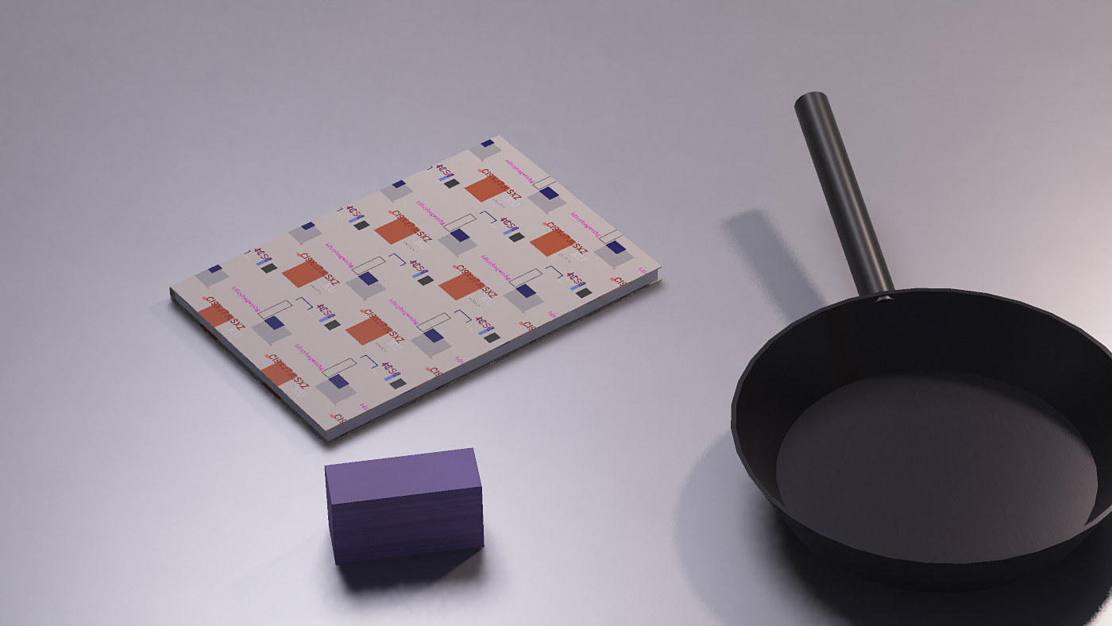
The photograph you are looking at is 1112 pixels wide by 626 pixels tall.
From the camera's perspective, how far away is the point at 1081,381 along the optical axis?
2322 millimetres

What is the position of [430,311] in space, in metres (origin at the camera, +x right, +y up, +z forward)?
(-0.077, 0.001, 2.403)

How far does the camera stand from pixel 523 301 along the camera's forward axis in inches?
94.82

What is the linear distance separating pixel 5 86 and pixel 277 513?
46.7cm

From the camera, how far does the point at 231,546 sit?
226.0cm

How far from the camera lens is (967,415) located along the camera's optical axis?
233.1 centimetres

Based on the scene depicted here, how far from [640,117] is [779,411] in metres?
0.319

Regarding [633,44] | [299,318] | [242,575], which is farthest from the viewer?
[633,44]

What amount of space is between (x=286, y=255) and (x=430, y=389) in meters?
0.150

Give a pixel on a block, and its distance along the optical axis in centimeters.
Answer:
(404, 506), 222.6 centimeters

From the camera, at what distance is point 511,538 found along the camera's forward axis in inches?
89.06

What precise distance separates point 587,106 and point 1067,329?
0.403 meters

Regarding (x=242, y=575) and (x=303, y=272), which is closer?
(x=242, y=575)

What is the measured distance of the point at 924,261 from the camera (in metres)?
2.449

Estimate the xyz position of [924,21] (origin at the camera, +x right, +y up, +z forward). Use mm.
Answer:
(246, 195, 2646)

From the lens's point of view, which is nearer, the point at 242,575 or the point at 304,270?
the point at 242,575

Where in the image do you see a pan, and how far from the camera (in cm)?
(924, 419), 232.9 cm

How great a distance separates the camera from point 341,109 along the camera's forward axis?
2.582m

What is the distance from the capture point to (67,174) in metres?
2.533
